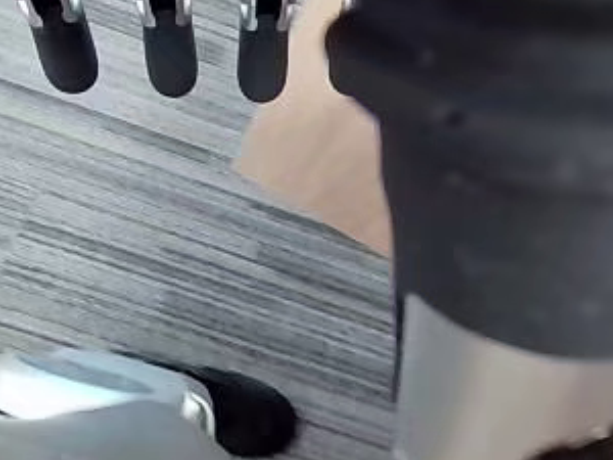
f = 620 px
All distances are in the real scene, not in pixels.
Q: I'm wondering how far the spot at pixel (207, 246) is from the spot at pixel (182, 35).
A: My estimate is 45.1 centimeters.
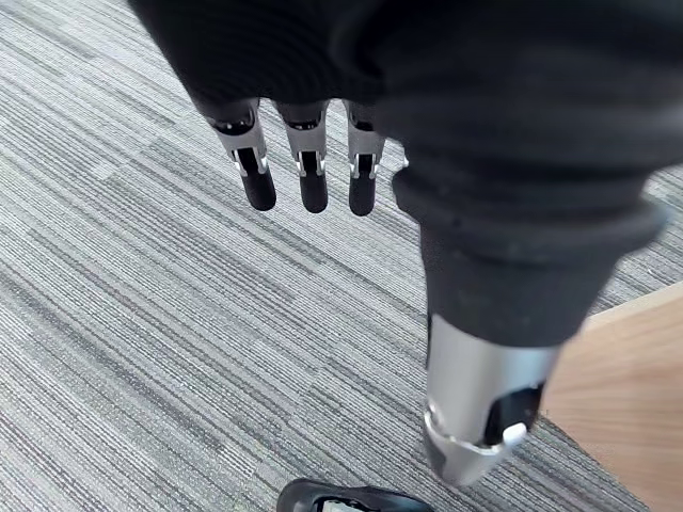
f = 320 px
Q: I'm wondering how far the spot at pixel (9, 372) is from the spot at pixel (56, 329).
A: My estimate is 7.0 centimeters.
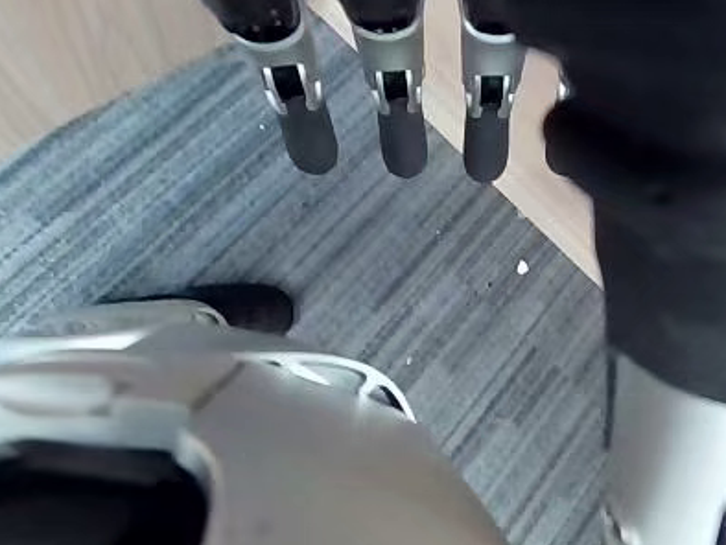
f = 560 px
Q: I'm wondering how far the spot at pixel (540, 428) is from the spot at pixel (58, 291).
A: My estimate is 52.7 centimeters.
